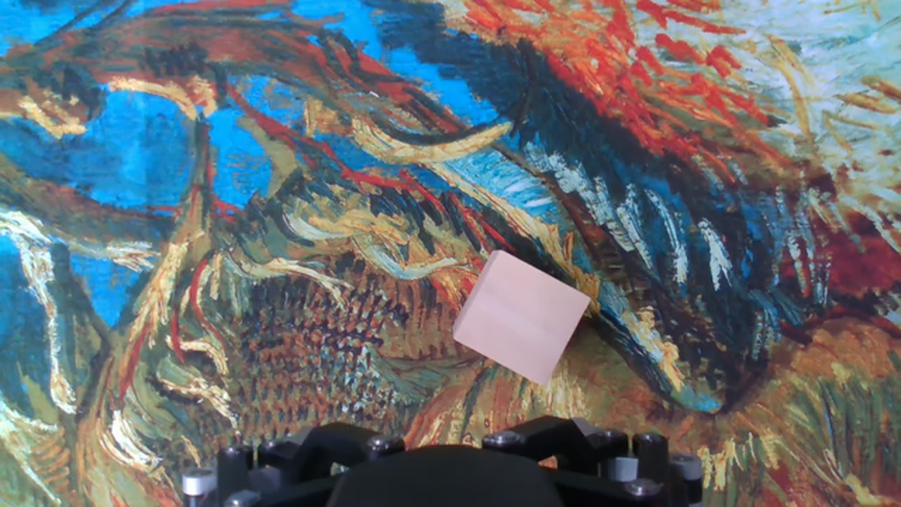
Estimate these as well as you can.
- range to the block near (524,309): 36 cm
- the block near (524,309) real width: 6 cm
